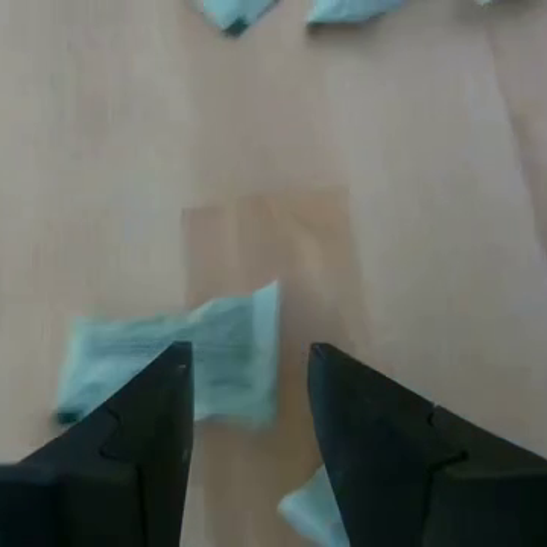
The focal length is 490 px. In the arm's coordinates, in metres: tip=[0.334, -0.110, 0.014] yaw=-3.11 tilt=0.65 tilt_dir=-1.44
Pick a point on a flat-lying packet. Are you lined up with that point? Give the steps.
Flat-lying packet: at (234, 359)
Going straight down, the gripper lands at: (253, 364)
Error right in the picture ≈ -0.004 m
Error up in the picture ≈ 0.001 m
Picture right, in the arm's axes = (cos(yaw), sin(yaw)) = (cos(-3.11), sin(-3.11)) = (-1.000, -0.032)
Picture up, in the arm's axes = (-sin(yaw), cos(yaw)) = (0.032, -1.000)
Move = error right * picture right + error up * picture up = -0.004 * (-1.000, -0.032) + 0.001 * (0.032, -1.000) = (0.004, -0.001) m
New position = tip + move = (0.334, -0.110) + (0.004, -0.001) = (0.338, -0.111) m
Distance to move = sqrt(0.004^2 + (-0.001)^2) = 0.004 m
Lined up (within 0.02 m)? 0.004 < 0.02, so yes
